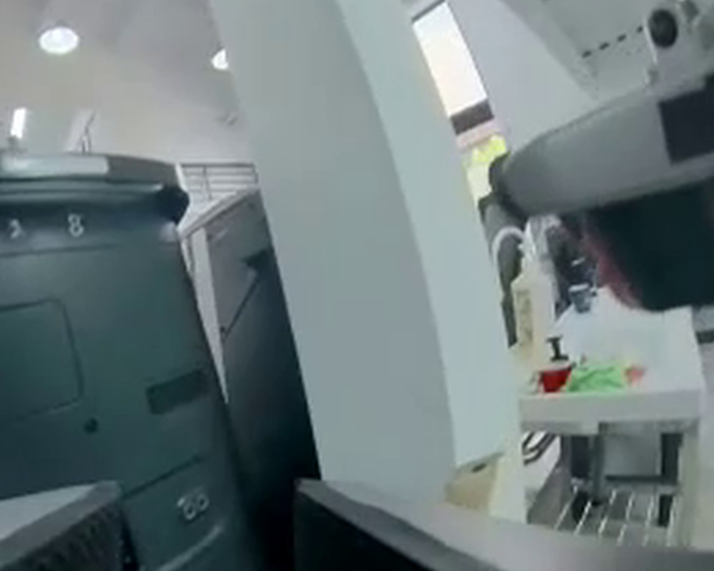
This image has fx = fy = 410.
What's the camera's distance to the dark bin at column 12, row 380? 13.0 inches
How far into the scene is point column 56, row 34, counting from the camera? 145.3 inches
Work out how far point column 254, row 229 is from the camera's viewpoint. 33.3 inches
I'm checking: point column 20, row 339 further than 7 inches from the camera? Return a boolean. true
Verify: point column 223, row 566 has smaller depth from the camera than point column 407, row 50. Return a boolean. true
